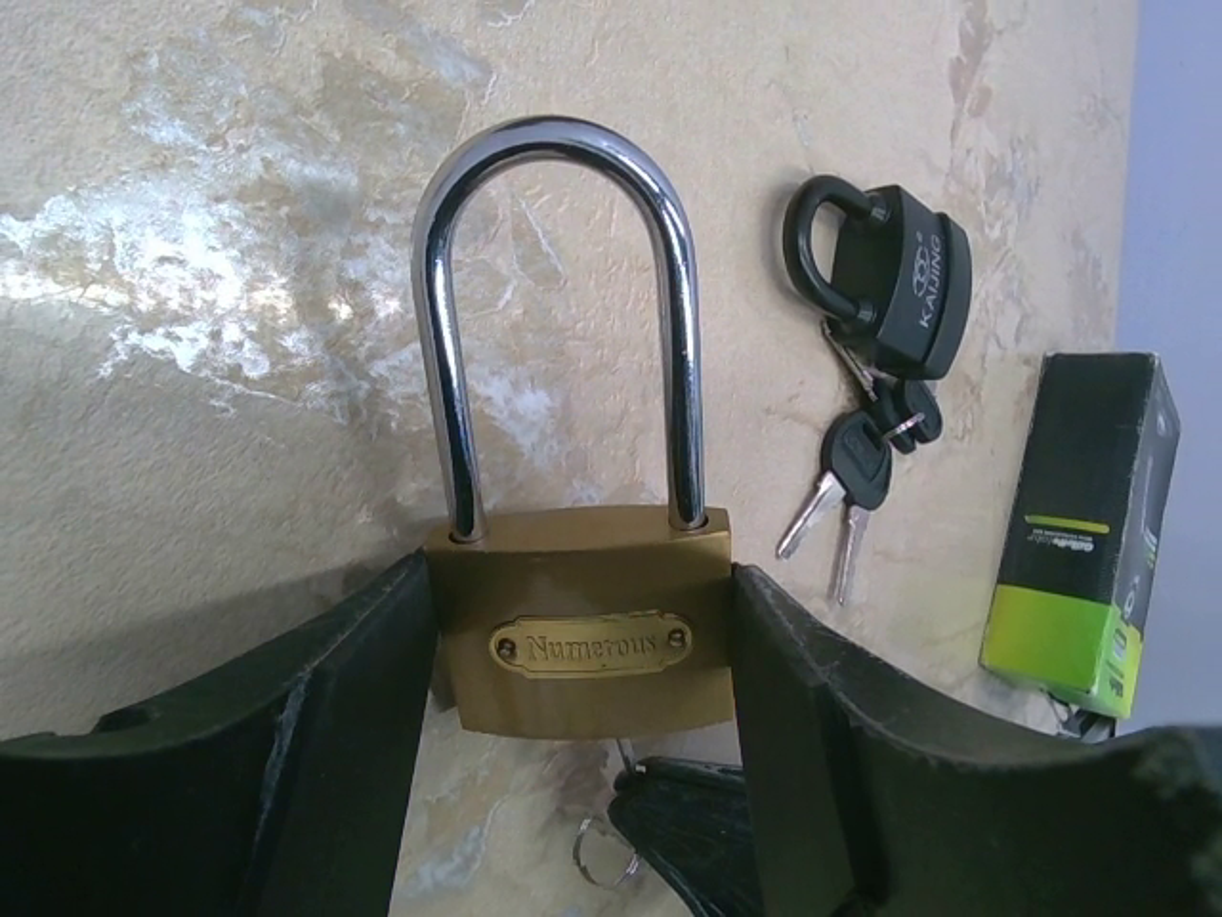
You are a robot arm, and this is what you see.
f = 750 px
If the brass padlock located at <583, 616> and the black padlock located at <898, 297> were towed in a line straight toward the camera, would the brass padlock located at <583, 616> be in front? yes
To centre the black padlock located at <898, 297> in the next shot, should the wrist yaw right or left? right
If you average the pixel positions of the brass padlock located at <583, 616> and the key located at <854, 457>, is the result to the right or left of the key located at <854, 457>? left
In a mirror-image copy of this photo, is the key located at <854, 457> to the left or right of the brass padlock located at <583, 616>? left
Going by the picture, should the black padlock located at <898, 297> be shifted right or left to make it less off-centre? left
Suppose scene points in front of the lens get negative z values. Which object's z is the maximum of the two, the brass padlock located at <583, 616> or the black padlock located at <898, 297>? the brass padlock
